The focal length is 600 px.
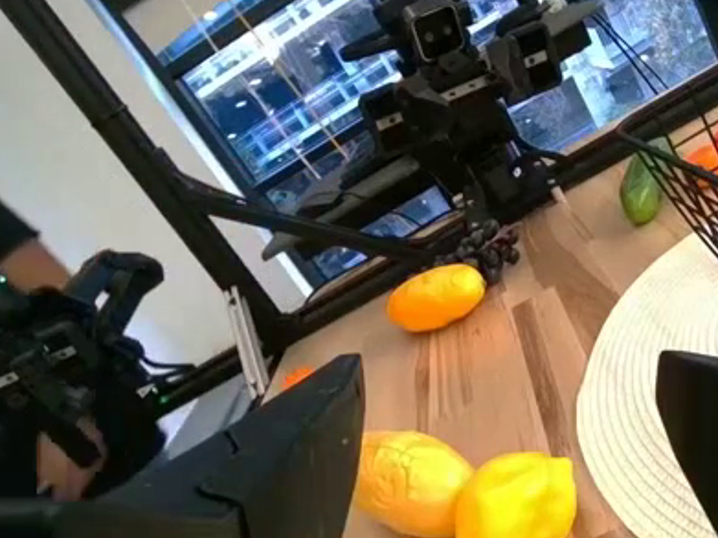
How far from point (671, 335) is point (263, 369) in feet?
1.737

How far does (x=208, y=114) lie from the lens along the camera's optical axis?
3709mm

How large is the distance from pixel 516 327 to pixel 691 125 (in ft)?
1.254

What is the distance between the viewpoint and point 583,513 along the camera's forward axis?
0.970 feet

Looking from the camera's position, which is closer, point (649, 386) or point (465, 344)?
point (649, 386)

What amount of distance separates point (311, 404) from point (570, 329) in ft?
1.332

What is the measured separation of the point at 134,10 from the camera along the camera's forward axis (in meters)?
3.596

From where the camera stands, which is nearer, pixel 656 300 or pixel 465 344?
pixel 656 300

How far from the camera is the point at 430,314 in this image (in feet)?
1.913

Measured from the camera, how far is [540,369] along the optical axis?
428 mm

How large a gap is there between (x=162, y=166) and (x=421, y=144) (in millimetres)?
357

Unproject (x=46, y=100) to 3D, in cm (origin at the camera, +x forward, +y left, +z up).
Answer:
(237.6, 111.4, 61.3)

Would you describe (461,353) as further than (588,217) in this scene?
No

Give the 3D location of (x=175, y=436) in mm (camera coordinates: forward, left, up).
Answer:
(860, 245, -228)

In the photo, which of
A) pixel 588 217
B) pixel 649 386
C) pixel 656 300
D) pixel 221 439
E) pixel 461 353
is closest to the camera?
pixel 221 439

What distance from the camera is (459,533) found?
0.298 m

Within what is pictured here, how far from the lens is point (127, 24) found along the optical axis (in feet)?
11.885

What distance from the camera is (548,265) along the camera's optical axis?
57.4 centimetres

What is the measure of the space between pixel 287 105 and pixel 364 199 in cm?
269.3

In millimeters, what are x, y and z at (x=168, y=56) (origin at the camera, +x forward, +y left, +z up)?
(3643, 1071, 1221)

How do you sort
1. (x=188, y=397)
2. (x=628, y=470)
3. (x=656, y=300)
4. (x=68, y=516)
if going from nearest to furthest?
(x=68, y=516) → (x=628, y=470) → (x=656, y=300) → (x=188, y=397)

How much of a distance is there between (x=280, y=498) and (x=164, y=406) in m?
0.897

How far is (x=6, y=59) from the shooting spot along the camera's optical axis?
7.604 feet
